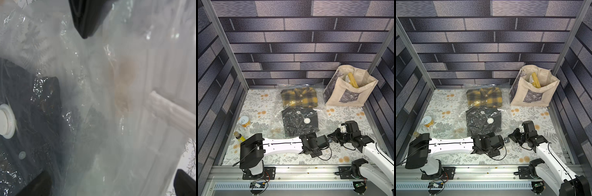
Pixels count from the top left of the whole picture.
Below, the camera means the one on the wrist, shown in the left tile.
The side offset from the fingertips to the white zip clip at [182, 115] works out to 8.2 cm right.
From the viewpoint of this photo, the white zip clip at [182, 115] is 14.9 cm away.
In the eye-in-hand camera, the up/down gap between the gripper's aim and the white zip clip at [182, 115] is 0.8 cm up.
